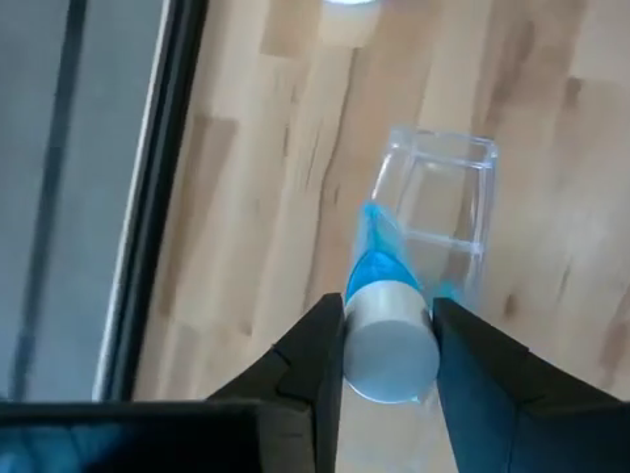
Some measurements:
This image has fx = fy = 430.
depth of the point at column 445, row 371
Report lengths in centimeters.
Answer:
approx. 8.7 centimetres
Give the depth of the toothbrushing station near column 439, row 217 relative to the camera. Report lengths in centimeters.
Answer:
approx. 28.8 centimetres
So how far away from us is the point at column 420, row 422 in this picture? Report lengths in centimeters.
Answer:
approx. 29.4 centimetres
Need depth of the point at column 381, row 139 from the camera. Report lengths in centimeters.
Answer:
approx. 30.0 centimetres
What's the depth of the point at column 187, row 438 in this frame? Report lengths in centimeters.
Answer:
approx. 3.6 centimetres
